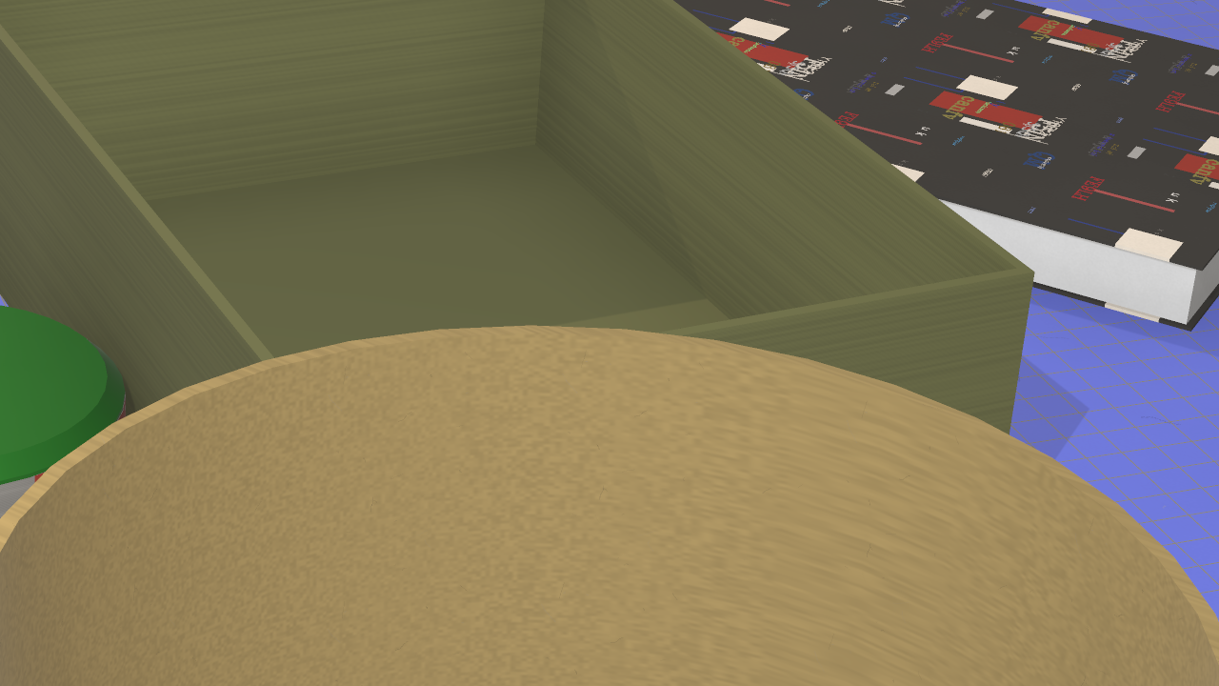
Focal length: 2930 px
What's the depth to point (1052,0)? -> 104.0 centimeters
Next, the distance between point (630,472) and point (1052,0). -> 52.8 centimeters
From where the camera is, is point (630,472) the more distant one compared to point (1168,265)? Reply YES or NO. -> NO
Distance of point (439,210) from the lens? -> 84.5 centimeters
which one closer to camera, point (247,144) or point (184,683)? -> Point (184,683)
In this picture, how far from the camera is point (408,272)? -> 80.8 centimeters
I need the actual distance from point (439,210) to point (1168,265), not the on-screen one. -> 20.7 centimeters
